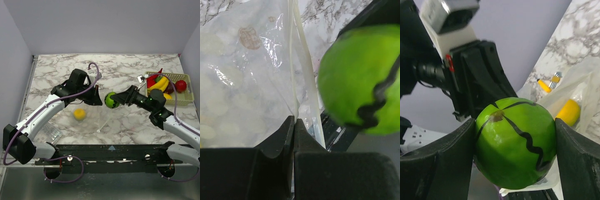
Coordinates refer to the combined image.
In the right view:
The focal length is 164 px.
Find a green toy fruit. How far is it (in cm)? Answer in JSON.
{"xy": [514, 141], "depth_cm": 11.1}
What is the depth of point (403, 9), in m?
0.18
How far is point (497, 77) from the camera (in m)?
0.21
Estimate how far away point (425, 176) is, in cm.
6.2
